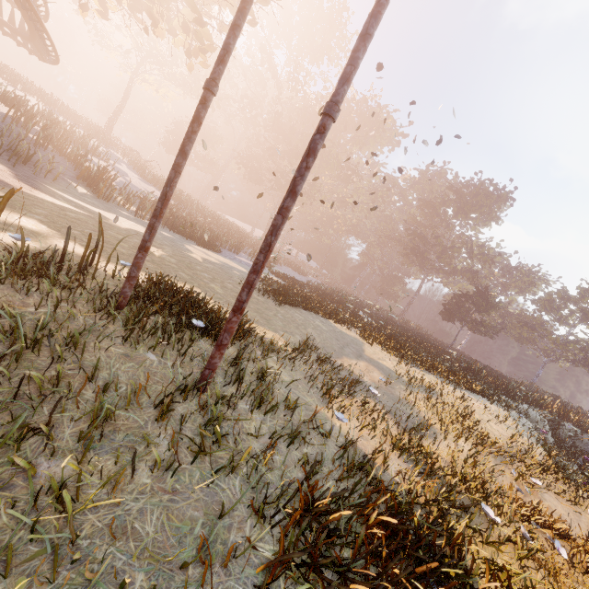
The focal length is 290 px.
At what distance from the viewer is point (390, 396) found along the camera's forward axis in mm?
9375

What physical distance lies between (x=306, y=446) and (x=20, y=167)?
1561cm

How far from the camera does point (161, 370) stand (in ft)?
12.5

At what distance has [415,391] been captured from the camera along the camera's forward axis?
10.6 m

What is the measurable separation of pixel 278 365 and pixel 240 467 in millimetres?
3160

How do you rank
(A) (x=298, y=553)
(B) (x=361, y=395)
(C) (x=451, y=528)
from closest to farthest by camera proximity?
(A) (x=298, y=553)
(C) (x=451, y=528)
(B) (x=361, y=395)

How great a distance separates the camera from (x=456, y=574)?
3.13 meters

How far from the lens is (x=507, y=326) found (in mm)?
50562

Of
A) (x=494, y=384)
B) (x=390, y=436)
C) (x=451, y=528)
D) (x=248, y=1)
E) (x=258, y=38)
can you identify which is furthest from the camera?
(x=258, y=38)

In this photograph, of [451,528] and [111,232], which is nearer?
[451,528]

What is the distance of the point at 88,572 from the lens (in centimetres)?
175

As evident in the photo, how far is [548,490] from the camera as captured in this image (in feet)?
24.7

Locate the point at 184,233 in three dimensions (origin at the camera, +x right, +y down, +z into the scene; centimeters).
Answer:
(-733, -408, 1964)

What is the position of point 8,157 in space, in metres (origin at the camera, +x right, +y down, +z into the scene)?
(-11.64, -5.57, 11.99)

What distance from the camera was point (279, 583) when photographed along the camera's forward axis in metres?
2.23

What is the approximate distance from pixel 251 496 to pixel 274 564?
70cm

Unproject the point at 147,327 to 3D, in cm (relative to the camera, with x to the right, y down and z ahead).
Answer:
(-220, 49, 441)

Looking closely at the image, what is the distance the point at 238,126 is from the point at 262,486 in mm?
68461

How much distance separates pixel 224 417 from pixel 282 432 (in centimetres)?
81

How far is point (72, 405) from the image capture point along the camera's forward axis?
9.27 ft

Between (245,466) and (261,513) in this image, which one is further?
(245,466)

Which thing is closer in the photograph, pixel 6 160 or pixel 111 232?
pixel 111 232

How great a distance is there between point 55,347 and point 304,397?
12.6 ft
